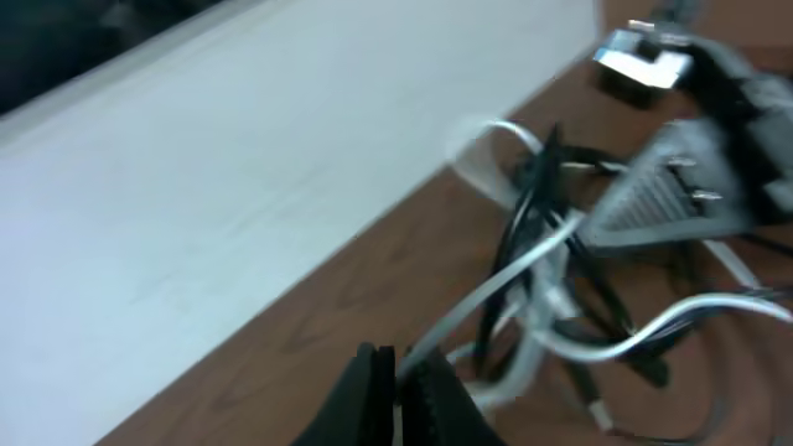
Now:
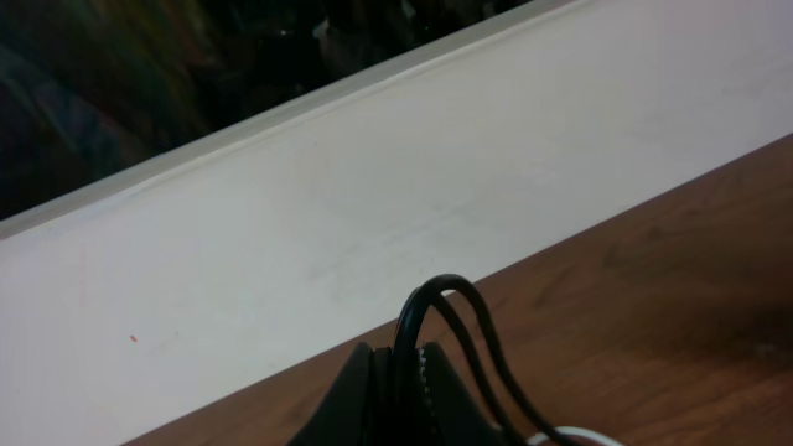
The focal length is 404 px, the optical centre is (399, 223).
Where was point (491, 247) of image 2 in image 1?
[340, 214]
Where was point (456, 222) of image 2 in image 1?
[297, 197]
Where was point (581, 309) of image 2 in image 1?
[433, 252]
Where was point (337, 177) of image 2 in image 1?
[141, 176]
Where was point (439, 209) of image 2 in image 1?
[274, 188]
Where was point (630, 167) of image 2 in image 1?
[453, 111]
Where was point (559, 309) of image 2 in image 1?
[414, 258]
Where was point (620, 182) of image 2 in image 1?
[447, 127]
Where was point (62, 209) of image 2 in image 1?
out of view
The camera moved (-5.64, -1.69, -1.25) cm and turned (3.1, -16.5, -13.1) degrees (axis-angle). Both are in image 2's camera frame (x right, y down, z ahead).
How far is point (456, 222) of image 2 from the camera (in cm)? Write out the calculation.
Same point in image 1: (297, 197)
Lens distortion: small
Corrected for the turn = (297, 197) rotated by (-3.1, 16.5, 13.1) degrees = (420, 211)
Disparity in x = 420 - 456 = -36 px
Pixels from centre = 420 - 399 = 21 px
Depth = (focal length × move right - pixels from centre × move ahead) / disparity = (404 × (-5.64) - 21 × (-1.25)) / (-36) = (-2278.56 - (-26.25)) / (-36) = -2252.31 / (-36) = 62.6 cm
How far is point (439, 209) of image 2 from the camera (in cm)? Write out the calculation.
Same point in image 1: (274, 188)
Lens distortion: small
Corrected for the turn = (274, 188) rotated by (-3.1, 16.5, 13.1) degrees = (402, 198)
Disparity in x = 402 - 439 = -37 px
Pixels from centre = 402 - 399 = 3 px
Depth = (focal length × move right - pixels from centre × move ahead) / disparity = (404 × (-5.64) - 3 × (-1.25)) / (-37) = (-2278.56 - (-3.75)) / (-37) = -2274.81 / (-37) = 61.5 cm
